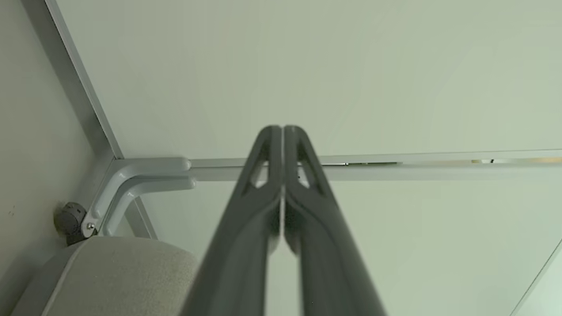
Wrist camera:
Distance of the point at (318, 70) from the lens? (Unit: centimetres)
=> 73.2 cm from the camera.
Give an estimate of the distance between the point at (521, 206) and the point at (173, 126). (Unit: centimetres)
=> Around 86.9 cm.
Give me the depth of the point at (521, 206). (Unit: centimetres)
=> Maybe 98.6 cm.
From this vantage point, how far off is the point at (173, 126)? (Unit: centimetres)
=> 84.4 cm from the camera.
